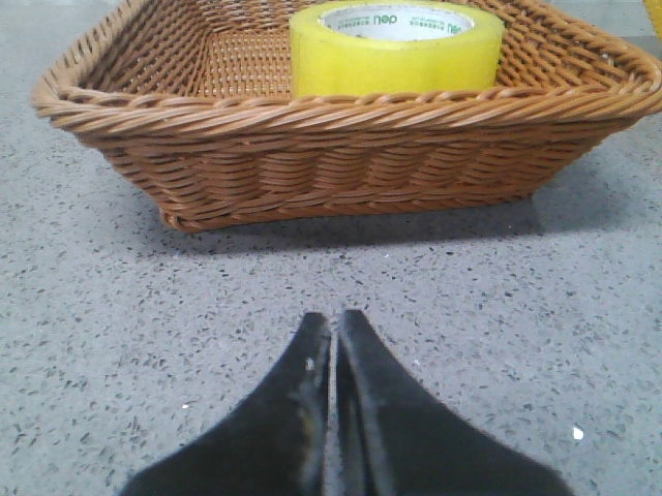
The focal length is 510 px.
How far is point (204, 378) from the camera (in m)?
0.16
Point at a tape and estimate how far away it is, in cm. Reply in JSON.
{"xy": [355, 47], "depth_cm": 23.4}
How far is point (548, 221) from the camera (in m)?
0.23
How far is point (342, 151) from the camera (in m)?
0.19
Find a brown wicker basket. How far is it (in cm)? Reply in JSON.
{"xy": [176, 87], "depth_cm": 30.8}
